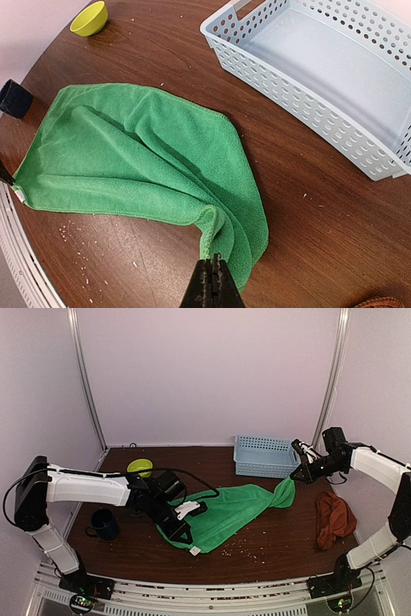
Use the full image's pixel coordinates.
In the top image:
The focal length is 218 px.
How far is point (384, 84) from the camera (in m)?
0.24
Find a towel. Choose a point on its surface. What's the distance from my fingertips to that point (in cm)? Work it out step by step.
Where the fingertips would meet: at (212, 269), depth ≈ 9.2 cm
Towel: at (129, 167), depth ≈ 29.3 cm
Forward = object depth - fingertip depth = 29.3 - 9.2 = 20.1 cm
Right of the fingertips ≈ -11.3 cm
Down from the fingertips ≈ -3.4 cm
Straight-line distance = sqrt(forward^2 + right^2 + down^2) = sqrt(20.1^2 + (-11.3)^2 + (-3.4)^2) = 23.3 cm
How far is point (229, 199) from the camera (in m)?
0.25
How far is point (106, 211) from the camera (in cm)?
28.5
